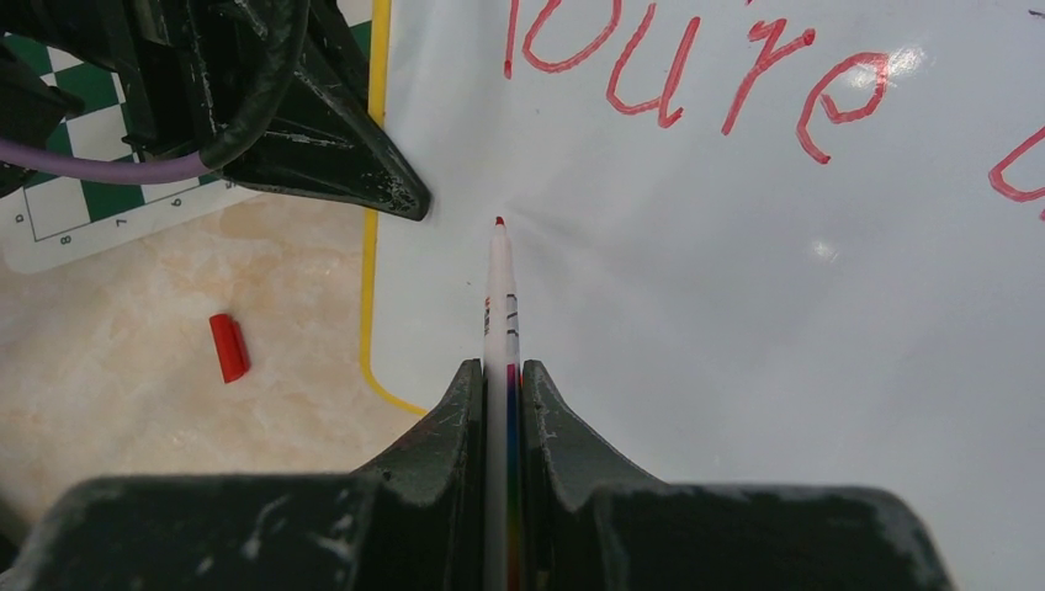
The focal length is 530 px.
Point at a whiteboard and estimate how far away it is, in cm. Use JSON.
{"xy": [781, 302], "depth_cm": 19.1}
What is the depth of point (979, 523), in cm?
22.2
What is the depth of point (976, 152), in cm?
14.7
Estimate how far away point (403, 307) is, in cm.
25.3
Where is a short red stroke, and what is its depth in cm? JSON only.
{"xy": [876, 60], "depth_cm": 14.2}
